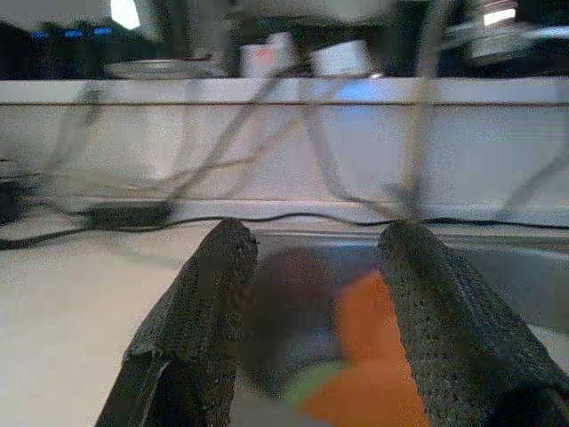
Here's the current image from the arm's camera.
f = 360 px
Input: Nearer to camera: the surface at (x=15, y=371), or the surface at (x=63, y=110)?
Output: The surface at (x=15, y=371).
Input: From the camera, how far is the surface at (x=133, y=212)?
Output: Approx. 57.4 centimetres.
Input: Could you check which is nearer to the camera, the surface at (x=194, y=198) or the surface at (x=493, y=314)?
Output: The surface at (x=493, y=314).
